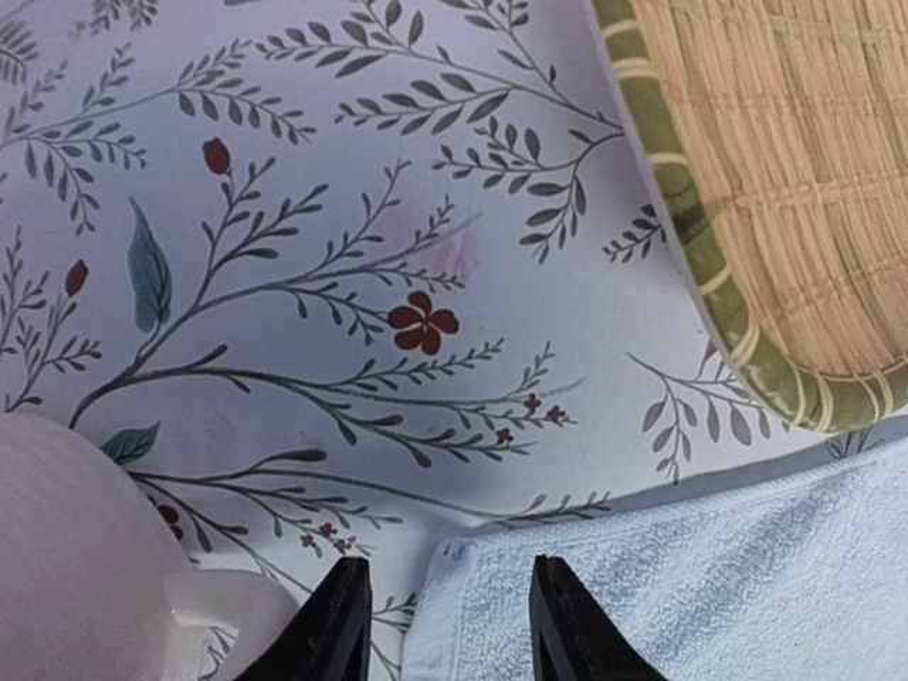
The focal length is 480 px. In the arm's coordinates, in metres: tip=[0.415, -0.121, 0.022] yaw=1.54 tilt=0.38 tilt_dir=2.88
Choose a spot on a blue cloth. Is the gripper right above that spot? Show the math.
Blue cloth: at (771, 580)
Going straight down, the gripper lands at: (443, 535)
Error right in the image ≈ 0.111 m
Error up in the image ≈ -0.037 m
Image right, in the arm's axes = (cos(yaw), sin(yaw)) = (cos(1.54), sin(1.54)) = (0.031, 1.000)
Image up, in the arm's axes = (-sin(yaw), cos(yaw)) = (-1.000, 0.031)
Move = error right × image right + error up × image up = 0.111 × (0.031, 1.000) + (-0.037) × (-1.000, 0.031) = (0.040, 0.110) m
Target = tip + move = (0.415, -0.121) + (0.040, 0.110) = (0.455, -0.011) m
Length of the move = √(0.040² + 0.110²) = 0.117 m
Lined up (within 0.02 m)? 0.117 ≥ 0.02, so no
